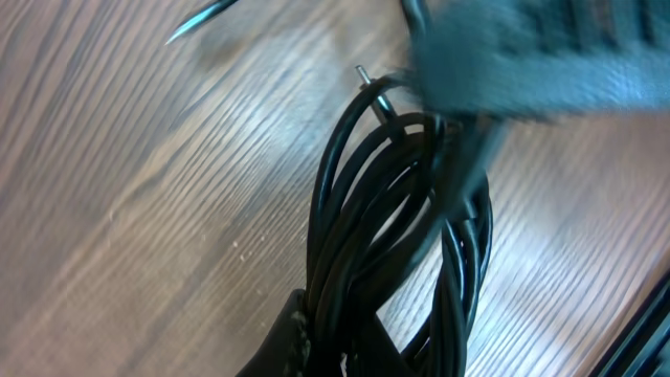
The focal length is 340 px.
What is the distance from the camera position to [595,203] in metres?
0.260

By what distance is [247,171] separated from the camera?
0.789 feet

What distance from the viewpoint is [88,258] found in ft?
0.773

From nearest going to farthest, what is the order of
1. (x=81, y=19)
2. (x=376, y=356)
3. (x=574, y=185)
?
(x=376, y=356), (x=81, y=19), (x=574, y=185)

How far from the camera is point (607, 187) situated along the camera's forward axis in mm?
261

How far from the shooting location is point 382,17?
24.2 cm

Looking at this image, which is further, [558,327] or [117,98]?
[558,327]

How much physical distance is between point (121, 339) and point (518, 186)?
1.019 feet

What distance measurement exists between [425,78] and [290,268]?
0.668ft

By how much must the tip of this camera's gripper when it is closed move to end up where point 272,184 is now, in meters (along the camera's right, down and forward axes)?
(-0.044, -0.037, 0.147)

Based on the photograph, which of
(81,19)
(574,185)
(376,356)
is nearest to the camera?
(376,356)

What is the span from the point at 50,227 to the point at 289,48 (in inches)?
8.15

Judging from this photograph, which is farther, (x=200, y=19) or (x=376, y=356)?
(x=200, y=19)

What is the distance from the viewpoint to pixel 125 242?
0.237 metres

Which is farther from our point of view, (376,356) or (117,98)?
(117,98)

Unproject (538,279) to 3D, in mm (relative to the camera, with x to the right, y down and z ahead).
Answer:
(156, 69, 260)

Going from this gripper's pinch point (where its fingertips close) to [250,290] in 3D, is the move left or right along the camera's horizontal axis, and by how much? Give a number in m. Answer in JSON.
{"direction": "left", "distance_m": 0.060}

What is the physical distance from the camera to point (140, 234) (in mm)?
237

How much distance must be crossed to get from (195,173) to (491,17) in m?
0.220

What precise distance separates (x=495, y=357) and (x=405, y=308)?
0.272 feet

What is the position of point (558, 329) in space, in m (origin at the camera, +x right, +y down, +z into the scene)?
(0.174, 0.110, 0.263)

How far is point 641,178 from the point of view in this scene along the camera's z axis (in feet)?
0.860

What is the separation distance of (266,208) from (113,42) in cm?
15.4

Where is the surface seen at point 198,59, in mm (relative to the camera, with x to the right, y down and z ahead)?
(-95, -90, 234)

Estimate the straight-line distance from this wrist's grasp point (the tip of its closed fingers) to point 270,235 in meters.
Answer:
0.156

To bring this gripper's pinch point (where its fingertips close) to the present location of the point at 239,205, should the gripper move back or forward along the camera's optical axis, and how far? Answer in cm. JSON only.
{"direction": "forward", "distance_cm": 14.6}

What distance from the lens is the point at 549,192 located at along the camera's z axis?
0.844ft
